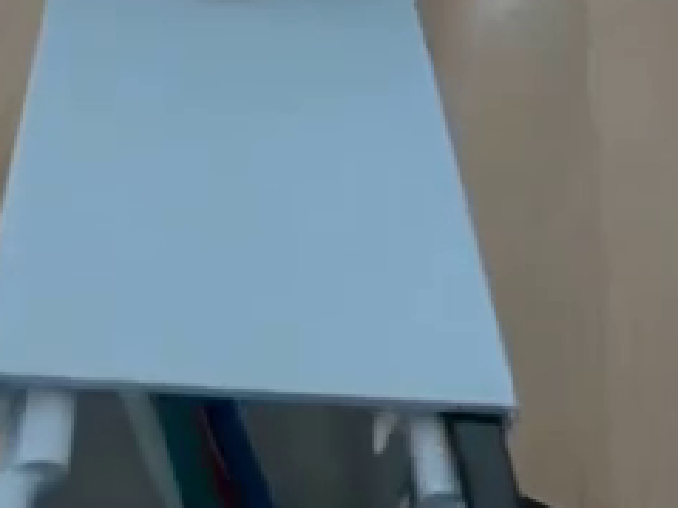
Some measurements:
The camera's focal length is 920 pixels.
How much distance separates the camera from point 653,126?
The depth is 21.3 centimetres.
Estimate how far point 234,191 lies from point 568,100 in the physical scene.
They're about 13.5 centimetres apart.
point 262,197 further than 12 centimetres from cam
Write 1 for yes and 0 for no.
0
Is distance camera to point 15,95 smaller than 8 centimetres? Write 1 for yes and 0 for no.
0
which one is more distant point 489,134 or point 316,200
Looks like point 489,134.
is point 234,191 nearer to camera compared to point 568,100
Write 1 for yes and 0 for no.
1
